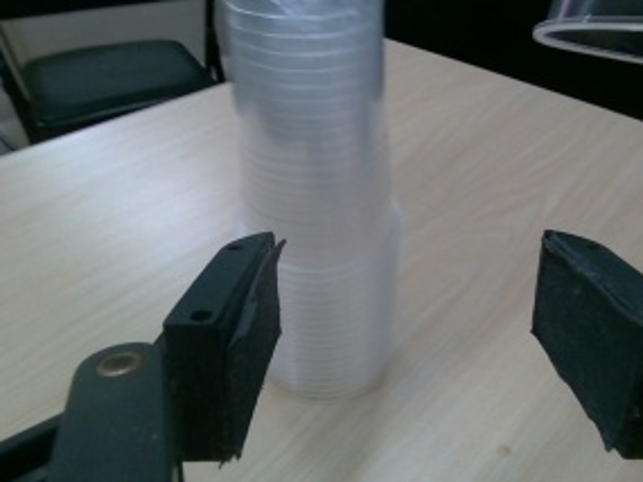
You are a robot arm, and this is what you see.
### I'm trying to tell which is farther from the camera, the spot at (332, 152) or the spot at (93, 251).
The spot at (93, 251)

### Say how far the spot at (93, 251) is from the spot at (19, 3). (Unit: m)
Approximately 0.820 m

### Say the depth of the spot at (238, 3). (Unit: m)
Approximately 0.146 m

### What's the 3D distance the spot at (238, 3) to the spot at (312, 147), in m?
Approximately 0.048 m

